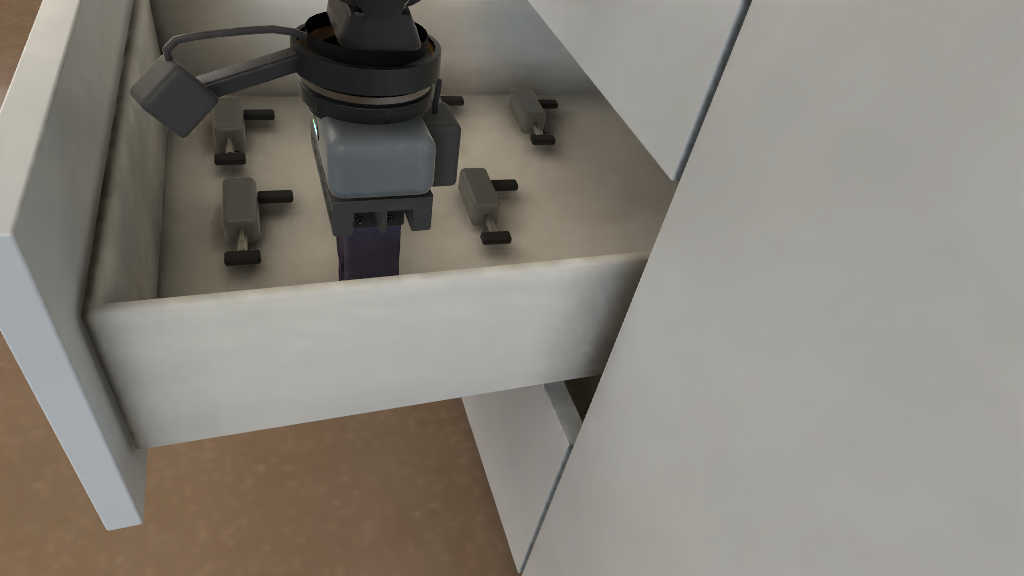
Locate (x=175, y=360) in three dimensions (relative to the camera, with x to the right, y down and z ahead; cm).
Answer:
(-15.3, 3.3, 30.3)

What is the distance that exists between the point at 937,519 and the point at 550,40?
0.55m

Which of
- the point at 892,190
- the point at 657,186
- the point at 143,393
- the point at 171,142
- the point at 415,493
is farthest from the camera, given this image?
the point at 415,493

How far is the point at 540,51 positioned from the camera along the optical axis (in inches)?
25.24

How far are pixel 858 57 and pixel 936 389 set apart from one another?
0.10m

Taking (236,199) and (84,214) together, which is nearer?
(84,214)

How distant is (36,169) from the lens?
9.49 inches

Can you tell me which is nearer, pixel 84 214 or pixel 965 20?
pixel 965 20

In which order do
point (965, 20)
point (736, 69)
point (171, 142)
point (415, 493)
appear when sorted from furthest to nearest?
point (415, 493) > point (171, 142) > point (736, 69) > point (965, 20)

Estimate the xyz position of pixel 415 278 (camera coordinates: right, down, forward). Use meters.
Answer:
(-0.046, -0.005, 0.318)

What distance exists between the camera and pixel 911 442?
0.19m

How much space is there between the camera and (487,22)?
60.4cm

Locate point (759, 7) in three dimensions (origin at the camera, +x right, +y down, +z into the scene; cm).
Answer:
(8.5, -9.7, 22.9)

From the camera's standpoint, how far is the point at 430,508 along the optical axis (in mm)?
732

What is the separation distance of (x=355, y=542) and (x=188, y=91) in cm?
54.1

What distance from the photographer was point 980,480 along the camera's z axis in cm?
17.2

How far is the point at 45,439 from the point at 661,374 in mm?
712

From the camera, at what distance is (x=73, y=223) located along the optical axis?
279mm

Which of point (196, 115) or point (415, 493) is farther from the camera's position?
point (415, 493)

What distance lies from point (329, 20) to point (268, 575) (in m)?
0.55

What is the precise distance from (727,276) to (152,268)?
1.084 ft

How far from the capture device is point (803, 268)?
22.2 cm

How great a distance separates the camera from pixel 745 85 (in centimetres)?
24.0
